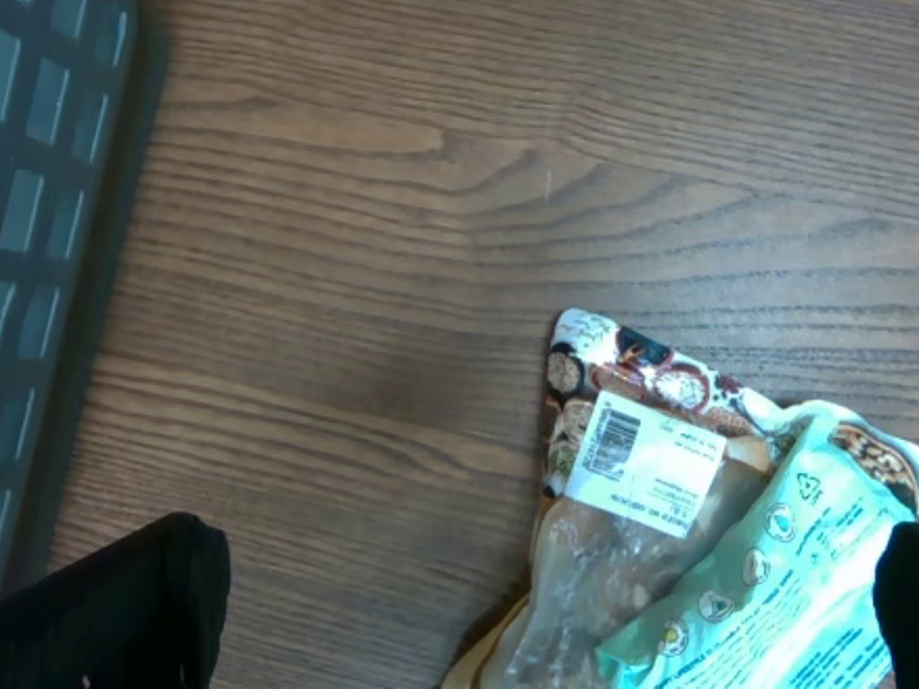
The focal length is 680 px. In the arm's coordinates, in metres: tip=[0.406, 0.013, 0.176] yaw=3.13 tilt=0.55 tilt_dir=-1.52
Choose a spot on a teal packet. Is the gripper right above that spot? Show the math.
Teal packet: at (760, 623)
Going straight down, the gripper lands at: (557, 446)
Error right in the picture ≈ 0.067 m
Error up in the picture ≈ -0.055 m
Picture right, in the arm's axes = (cos(yaw), sin(yaw)) = (cos(3.13), sin(3.13)) = (-1.000, 0.012)
Picture up, in the arm's axes = (-sin(yaw), cos(yaw)) = (-0.012, -1.000)
Move = error right × picture right + error up × picture up = 0.067 × (-1.000, 0.012) + (-0.055) × (-0.012, -1.000) = (-0.066, 0.056) m
Target = tip + move = (0.406, 0.013) + (-0.066, 0.056) = (0.340, 0.069) m
Distance to move = √((-0.066)² + 0.056²) = 0.087 m
Lined up (within 0.02 m)? 0.087 ≥ 0.02, so no
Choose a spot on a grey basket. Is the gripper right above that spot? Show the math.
Grey basket: at (3, 9)
Going straight down, the gripper lands at: (557, 446)
Error right in the picture ≈ -0.155 m
Error up in the picture ≈ 0.126 m
Picture right, in the arm's axes = (cos(yaw), sin(yaw)) = (cos(3.13), sin(3.13)) = (-1.000, 0.012)
Picture up, in the arm's axes = (-sin(yaw), cos(yaw)) = (-0.012, -1.000)
Move = error right × picture right + error up × picture up = -0.155 × (-1.000, 0.012) + 0.126 × (-0.012, -1.000) = (0.153, -0.128) m
Target = tip + move = (0.406, 0.013) + (0.153, -0.128) = (0.559, -0.115) m
Distance to move = √(0.153² + (-0.128)²) = 0.199 m
Lined up (within 0.02 m)? 0.199 ≥ 0.02, so no
